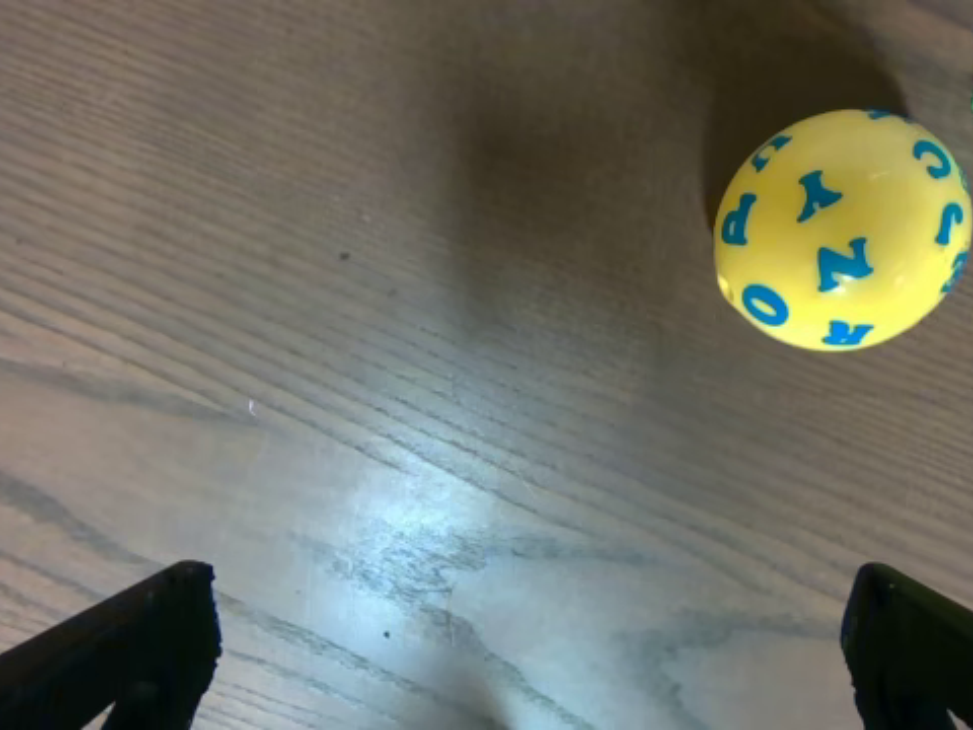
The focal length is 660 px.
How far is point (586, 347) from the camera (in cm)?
22.6
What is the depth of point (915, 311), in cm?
16.8
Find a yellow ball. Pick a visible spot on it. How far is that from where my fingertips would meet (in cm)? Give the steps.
Where the fingertips would meet: pixel (514, 599), depth ≈ 9.5 cm
Yellow ball: pixel (844, 224), depth ≈ 15.8 cm
Forward = object depth - fingertip depth = 15.8 - 9.5 = 6.3 cm
Right of the fingertips ≈ 7.9 cm
Down from the fingertips ≈ -6.8 cm
Straight-line distance = sqrt(forward^2 + right^2 + down^2) = sqrt(6.3^2 + 7.9^2 + (-6.8)^2) = 12.2 cm
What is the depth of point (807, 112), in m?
0.214
